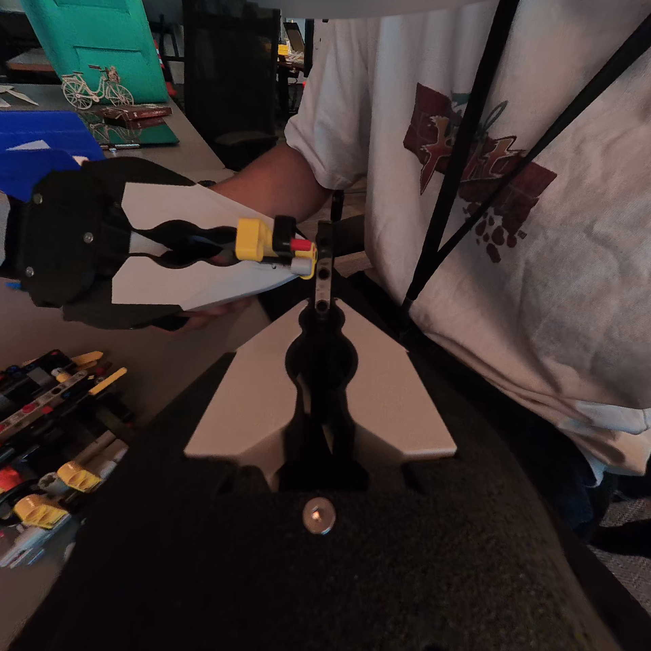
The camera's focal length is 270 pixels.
> How far does the surface at (x=530, y=250) lie from the point of view of this shot? Answer in millimeters.
207
> How much distance lies between the surface at (x=343, y=171) and the surface at (x=530, y=250), point to point? Answer in millimeters.
248
> Taking the surface at (x=217, y=420) as the reference, how far behind it is the surface at (x=278, y=488) in depth? Answer in millimeters.
109
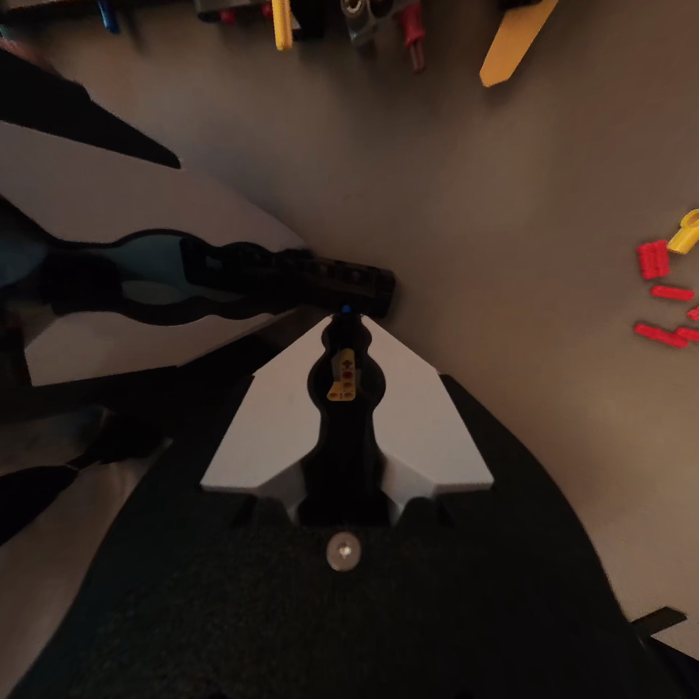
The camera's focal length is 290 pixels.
> How far does the surface at (x=418, y=243) lie from the point of view of this shot? Answer in millimeters.
140
> How much distance lies between the surface at (x=364, y=245) and the surface at (x=514, y=188), point to point? Answer in millimeters.
68
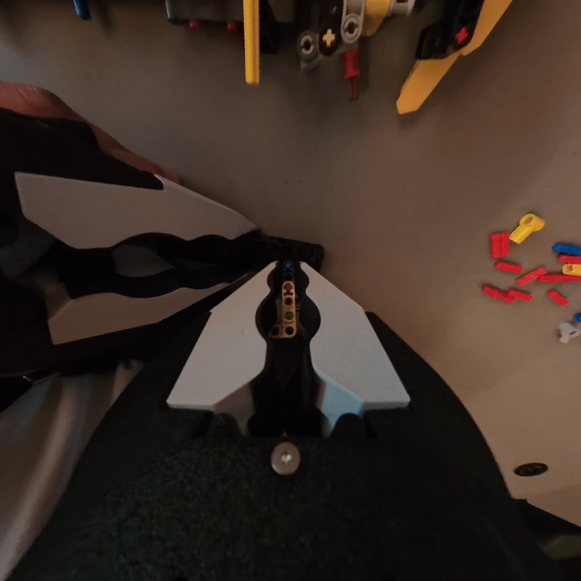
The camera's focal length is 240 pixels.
> How far does the surface at (x=422, y=410) lie from the point of view of this shot? Answer in millimeters.
62
> How much distance lies between the surface at (x=313, y=141) and the surface at (x=422, y=410), point to point? Answer in millimeters.
131
